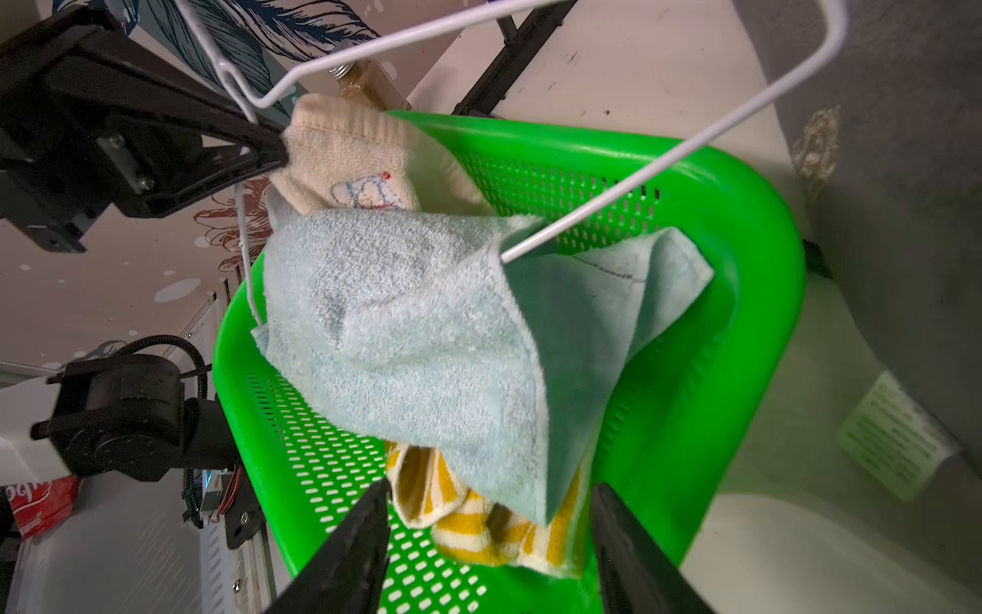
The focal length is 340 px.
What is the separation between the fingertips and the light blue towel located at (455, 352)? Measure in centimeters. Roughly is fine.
7 cm
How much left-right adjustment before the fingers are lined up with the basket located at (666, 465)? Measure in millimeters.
62 mm right
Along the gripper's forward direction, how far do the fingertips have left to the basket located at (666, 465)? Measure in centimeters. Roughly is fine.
2 cm
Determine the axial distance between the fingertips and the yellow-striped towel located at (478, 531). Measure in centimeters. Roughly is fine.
5 cm
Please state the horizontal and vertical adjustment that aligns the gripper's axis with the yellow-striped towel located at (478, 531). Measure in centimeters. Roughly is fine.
1 cm left; 10 cm down
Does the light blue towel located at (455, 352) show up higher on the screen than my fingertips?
yes
